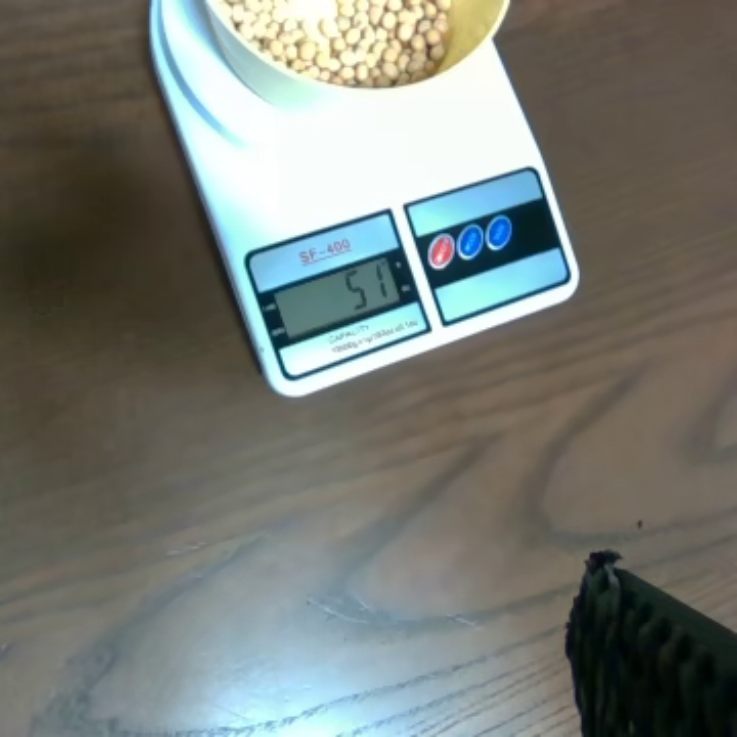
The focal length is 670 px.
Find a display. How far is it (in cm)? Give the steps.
Pixel: (353, 293)
Opposite edges: (282, 316), (394, 278)
Size in the image = sqrt((394 - 282)^2 + (316 - 278)^2) = 118 px
True size ≈ 5.1 cm
Depth = focal length * true size / size in the image = 670 * 5.1 / 118 = 29.0 cm
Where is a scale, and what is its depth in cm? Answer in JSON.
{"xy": [381, 197], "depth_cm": 28.2}
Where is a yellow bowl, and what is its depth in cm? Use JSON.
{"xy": [281, 84], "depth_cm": 23.3}
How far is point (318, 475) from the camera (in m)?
0.283
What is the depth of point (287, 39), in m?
0.249
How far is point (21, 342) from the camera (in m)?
0.272
